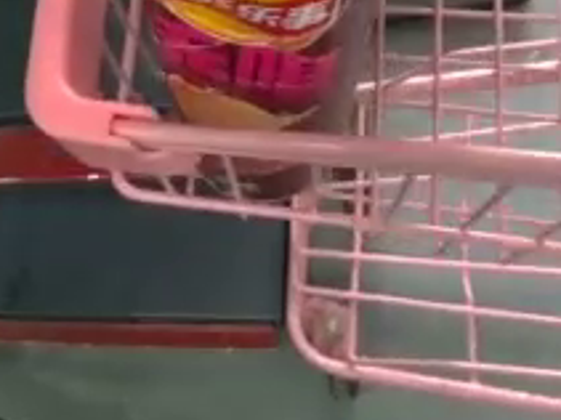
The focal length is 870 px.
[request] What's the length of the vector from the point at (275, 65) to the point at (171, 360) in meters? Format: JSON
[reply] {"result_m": 0.771}
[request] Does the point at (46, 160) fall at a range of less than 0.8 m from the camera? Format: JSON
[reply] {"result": true}
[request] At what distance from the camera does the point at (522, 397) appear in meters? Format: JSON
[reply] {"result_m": 0.787}
